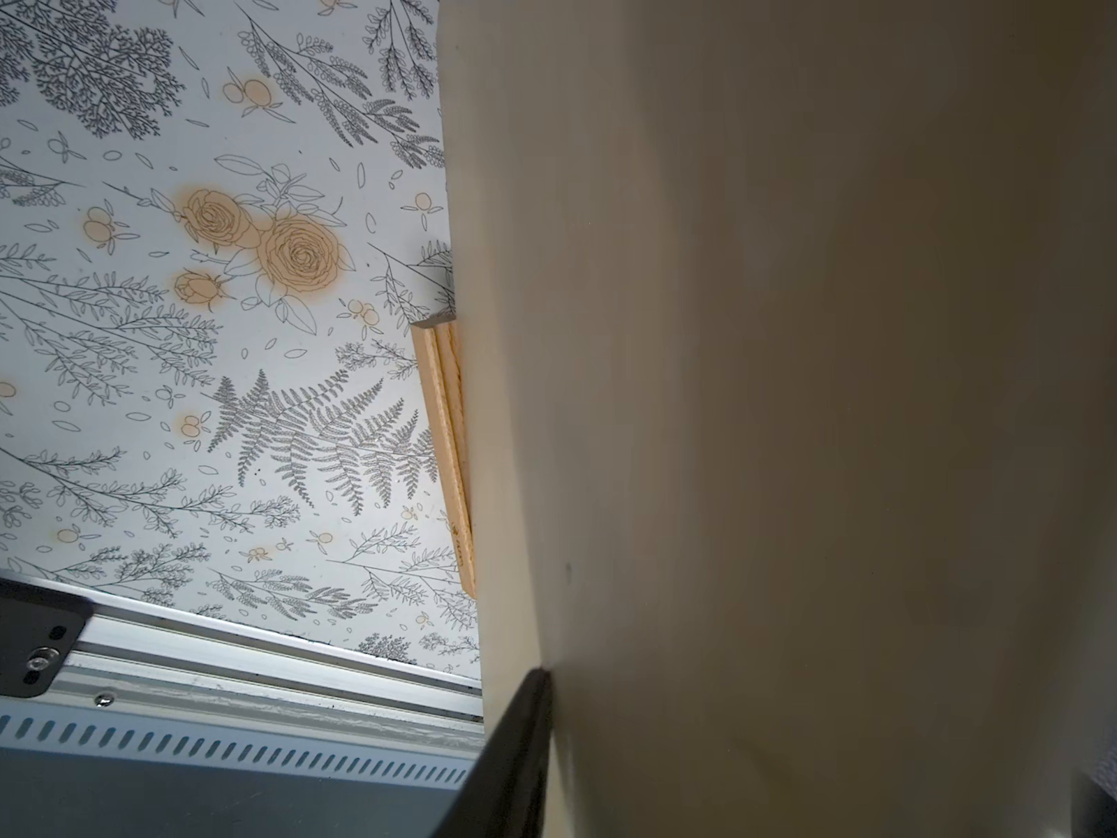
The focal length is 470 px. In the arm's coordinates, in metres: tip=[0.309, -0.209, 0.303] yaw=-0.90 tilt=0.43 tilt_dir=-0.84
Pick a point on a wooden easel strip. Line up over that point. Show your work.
Wooden easel strip: pixel (433, 333)
Spot straight below the gripper: (459, 347)
Error right in the picture ≈ -0.013 m
Error up in the picture ≈ 0.010 m
Picture right, in the arm's axes = (cos(yaw), sin(yaw)) = (cos(-0.90), sin(-0.90)) = (0.622, -0.783)
Picture up, in the arm's axes = (-sin(yaw), cos(yaw)) = (0.783, 0.622)
Move = error right * picture right + error up * picture up = -0.013 * (0.622, -0.783) + 0.010 * (0.783, 0.622) = (0.000, 0.016) m
Goal = tip + move = (0.309, -0.209) + (0.000, 0.016) = (0.309, -0.193) m
Distance to move = sqrt(0.000^2 + 0.016^2) = 0.016 m
Already lined up (within 0.02 m)? 0.016 < 0.02, so yes
